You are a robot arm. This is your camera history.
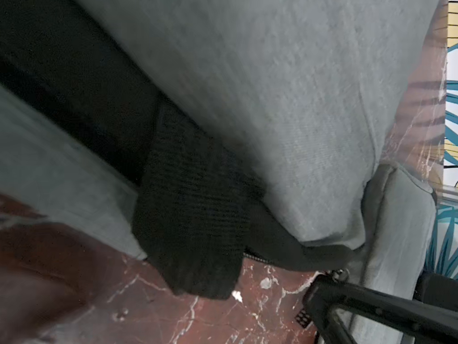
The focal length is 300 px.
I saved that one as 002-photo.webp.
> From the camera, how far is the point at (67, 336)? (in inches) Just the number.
3.9
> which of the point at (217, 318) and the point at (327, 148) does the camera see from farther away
point at (217, 318)
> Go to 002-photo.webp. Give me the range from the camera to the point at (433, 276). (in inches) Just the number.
21.2
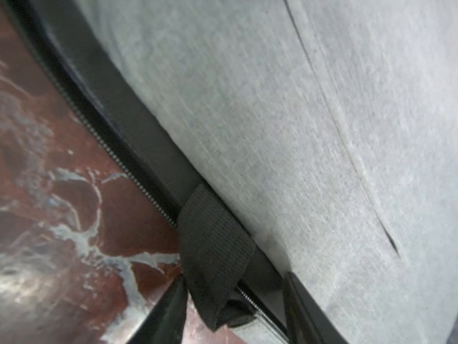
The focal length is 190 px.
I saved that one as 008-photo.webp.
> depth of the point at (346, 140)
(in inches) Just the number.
3.6
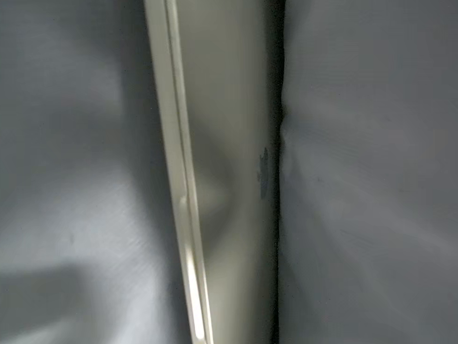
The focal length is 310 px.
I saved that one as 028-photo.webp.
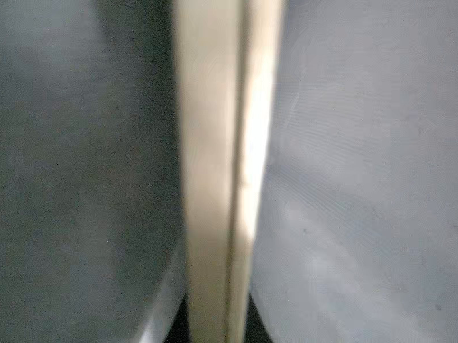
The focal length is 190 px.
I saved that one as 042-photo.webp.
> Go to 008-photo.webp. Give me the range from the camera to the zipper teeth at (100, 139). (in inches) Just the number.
3.3
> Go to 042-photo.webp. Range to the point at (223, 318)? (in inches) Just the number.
2.5
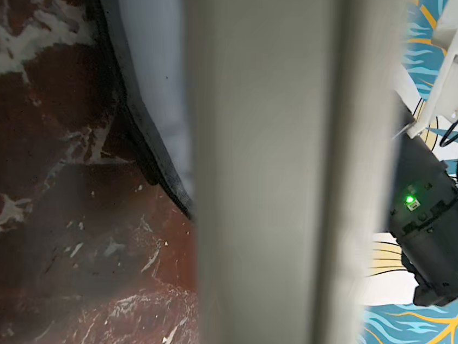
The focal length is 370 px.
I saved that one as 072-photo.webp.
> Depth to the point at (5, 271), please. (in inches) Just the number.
7.5
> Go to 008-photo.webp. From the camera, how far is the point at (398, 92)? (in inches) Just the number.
4.3
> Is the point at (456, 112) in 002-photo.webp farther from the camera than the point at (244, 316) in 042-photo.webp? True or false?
True
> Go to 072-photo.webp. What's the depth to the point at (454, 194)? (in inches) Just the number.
10.3
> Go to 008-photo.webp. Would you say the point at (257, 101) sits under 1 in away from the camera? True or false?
False
